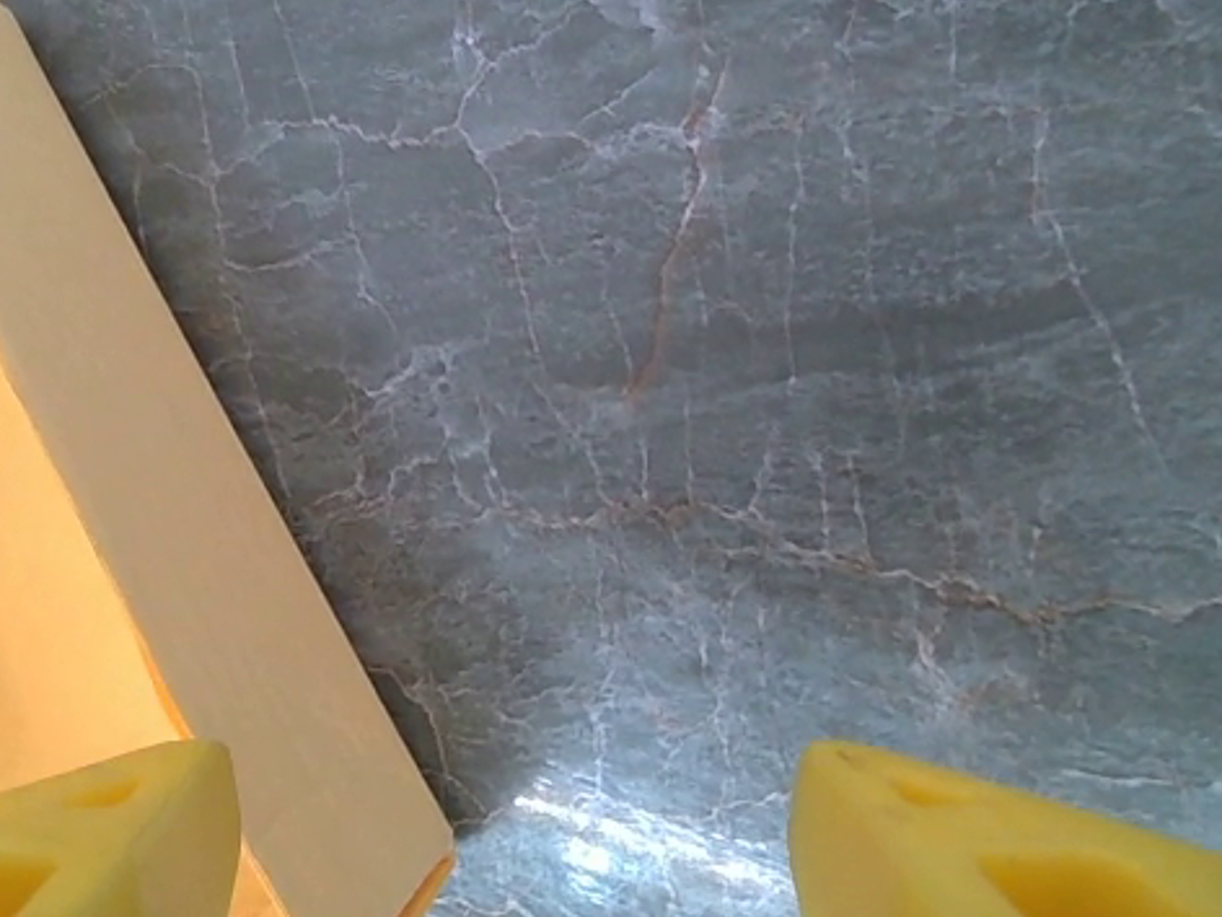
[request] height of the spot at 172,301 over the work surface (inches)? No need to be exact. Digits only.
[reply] 0
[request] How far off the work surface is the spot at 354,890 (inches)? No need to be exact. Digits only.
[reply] 1
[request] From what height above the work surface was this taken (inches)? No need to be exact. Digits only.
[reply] 5
